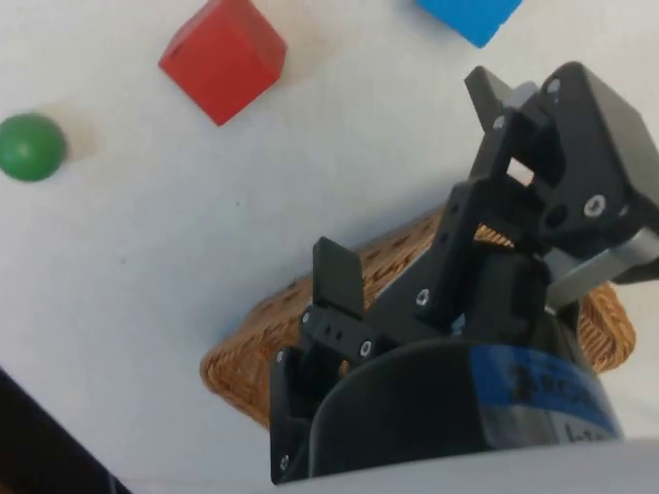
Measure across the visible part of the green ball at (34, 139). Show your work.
Physical span: about 4.6 cm
Opposite edges: (34, 111), (34, 181)
Apparent span = 181 - 111 = 70 px
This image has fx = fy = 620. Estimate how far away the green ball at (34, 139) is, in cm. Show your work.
Distance = focal length * physical span / apparent span = 620 * 4.6 / 70 = 40.7 cm
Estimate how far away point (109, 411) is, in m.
0.634
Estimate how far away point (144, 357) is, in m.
0.580
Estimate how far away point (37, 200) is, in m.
0.471
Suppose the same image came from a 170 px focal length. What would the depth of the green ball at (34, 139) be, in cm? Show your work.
Distance = focal length * physical span / apparent span = 170 * 4.6 / 70 = 11.2 cm
